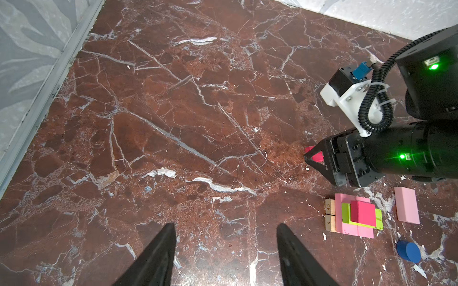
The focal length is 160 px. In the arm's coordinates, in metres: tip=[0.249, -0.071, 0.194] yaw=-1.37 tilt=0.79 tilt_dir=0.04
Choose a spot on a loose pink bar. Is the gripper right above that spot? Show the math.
Loose pink bar: pixel (407, 206)
Spot straight below the gripper: (209, 211)
Gap right in the picture ≈ 0.378 m
Gap up in the picture ≈ 0.003 m
Picture right, in the arm's axes = (cos(yaw), sin(yaw)) = (cos(-1.37), sin(-1.37)) = (0.199, -0.980)
Picture up, in the arm's axes = (-sin(yaw), cos(yaw)) = (0.980, 0.199)
Move = gap right · picture right + gap up · picture up = 0.378 · (0.199, -0.980) + 0.003 · (0.980, 0.199) = (0.078, -0.370) m
New position = tip + move = (0.249, -0.071) + (0.078, -0.370) = (0.327, -0.441) m
Distance to move = √(0.078² + (-0.370)²) = 0.378 m
Lined up (within 0.02 m)? 0.378 ≥ 0.02, so no
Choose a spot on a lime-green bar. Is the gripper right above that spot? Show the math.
Lime-green bar: pixel (345, 214)
Spot straight below the gripper: (209, 211)
Gap right in the picture ≈ 0.221 m
Gap up in the picture ≈ -0.006 m
Picture right, in the arm's axes = (cos(yaw), sin(yaw)) = (cos(-1.37), sin(-1.37)) = (0.199, -0.980)
Picture up, in the arm's axes = (-sin(yaw), cos(yaw)) = (0.980, 0.199)
Move = gap right · picture right + gap up · picture up = 0.221 · (0.199, -0.980) + (-0.006) · (0.980, 0.199) = (0.038, -0.218) m
New position = tip + move = (0.249, -0.071) + (0.038, -0.218) = (0.287, -0.289) m
Distance to move = √(0.038² + (-0.218)²) = 0.221 m
Lined up (within 0.02 m)? 0.221 ≥ 0.02, so no
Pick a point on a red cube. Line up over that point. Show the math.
Red cube: pixel (364, 212)
Spot straight below the gripper: (209, 211)
Gap right in the picture ≈ 0.233 m
Gap up in the picture ≈ -0.003 m
Picture right, in the arm's axes = (cos(yaw), sin(yaw)) = (cos(-1.37), sin(-1.37)) = (0.199, -0.980)
Picture up, in the arm's axes = (-sin(yaw), cos(yaw)) = (0.980, 0.199)
Move = gap right · picture right + gap up · picture up = 0.233 · (0.199, -0.980) + (-0.003) · (0.980, 0.199) = (0.043, -0.229) m
New position = tip + move = (0.249, -0.071) + (0.043, -0.229) = (0.292, -0.300) m
Distance to move = √(0.043² + (-0.229)²) = 0.233 m
Lined up before the move (within 0.02 m)? 0.233 ≥ 0.02, so no
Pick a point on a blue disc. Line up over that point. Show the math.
Blue disc: pixel (409, 251)
Spot straight below the gripper: (209, 211)
Gap right in the picture ≈ 0.355 m
Gap up in the picture ≈ -0.068 m
Picture right, in the arm's axes = (cos(yaw), sin(yaw)) = (cos(-1.37), sin(-1.37)) = (0.199, -0.980)
Picture up, in the arm's axes = (-sin(yaw), cos(yaw)) = (0.980, 0.199)
Move = gap right · picture right + gap up · picture up = 0.355 · (0.199, -0.980) + (-0.068) · (0.980, 0.199) = (0.004, -0.361) m
New position = tip + move = (0.249, -0.071) + (0.004, -0.361) = (0.253, -0.432) m
Distance to move = √(0.004² + (-0.361)²) = 0.361 m
Lined up before the move (within 0.02 m)? 0.361 ≥ 0.02, so no
